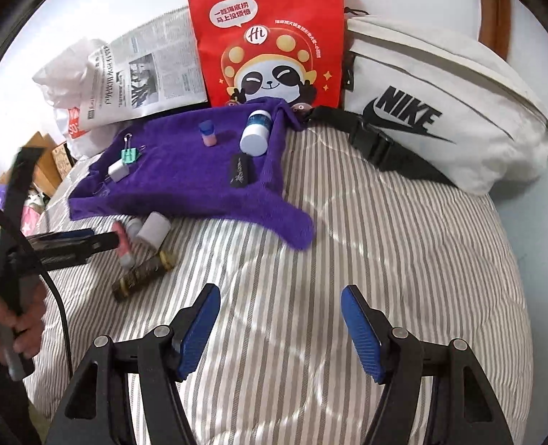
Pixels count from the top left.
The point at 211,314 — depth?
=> 9.7cm
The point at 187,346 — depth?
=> 6.7cm
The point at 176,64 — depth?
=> 28.8cm
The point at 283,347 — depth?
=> 14.8cm
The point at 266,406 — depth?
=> 12.1cm
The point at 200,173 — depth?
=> 27.6cm
